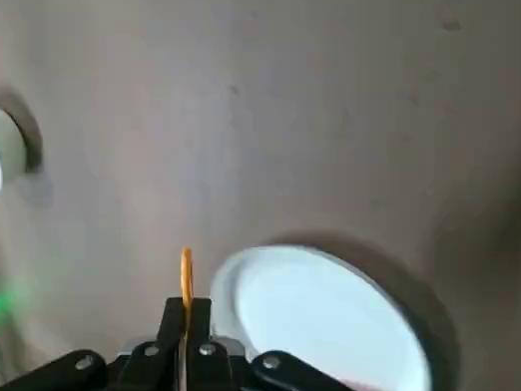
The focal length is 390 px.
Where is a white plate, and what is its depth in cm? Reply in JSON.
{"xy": [293, 299], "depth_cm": 32.4}
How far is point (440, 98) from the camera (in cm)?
21.7
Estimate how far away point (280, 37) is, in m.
0.258
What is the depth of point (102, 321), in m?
0.552
